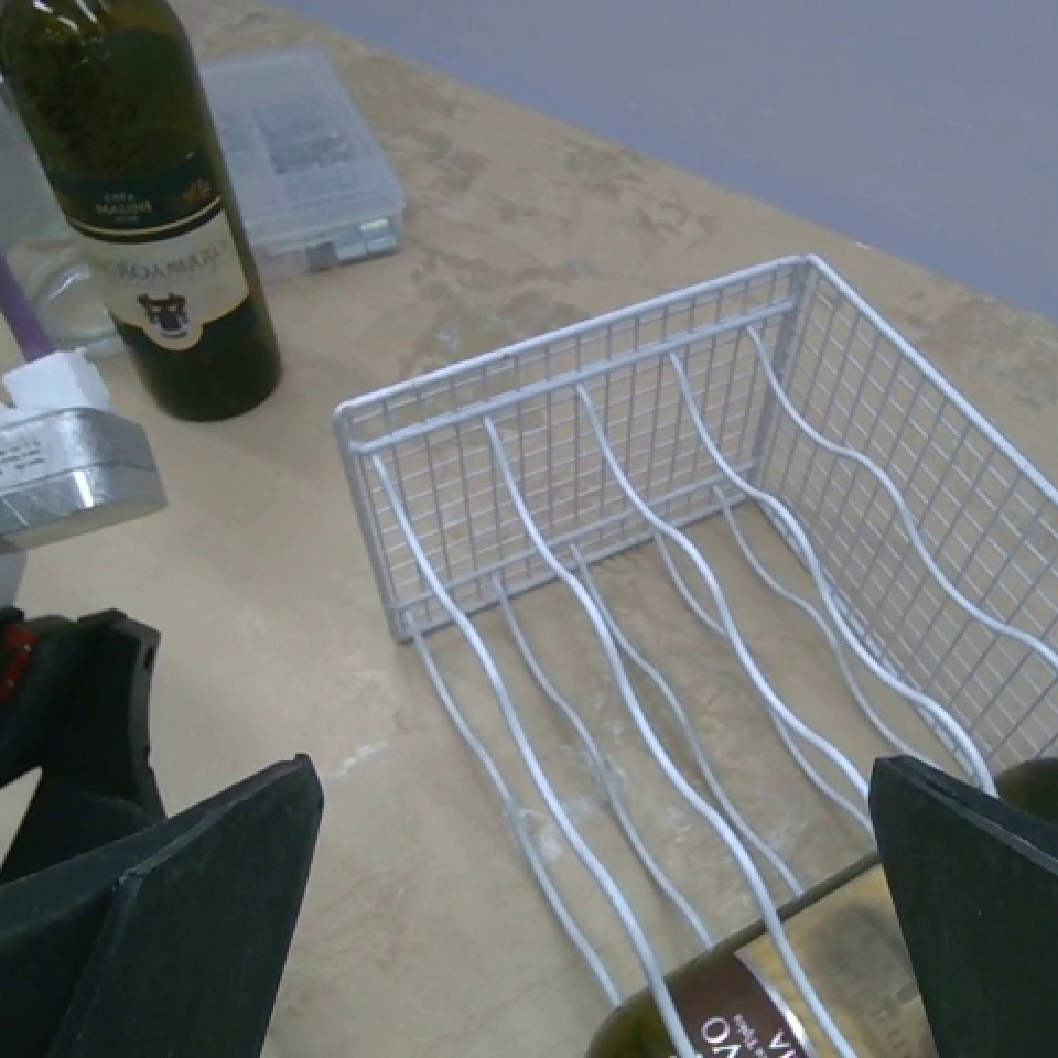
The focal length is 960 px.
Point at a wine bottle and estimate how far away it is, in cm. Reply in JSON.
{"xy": [95, 60], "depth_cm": 36.9}
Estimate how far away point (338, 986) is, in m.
0.351
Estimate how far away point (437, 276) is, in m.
0.600
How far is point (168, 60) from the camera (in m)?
0.386
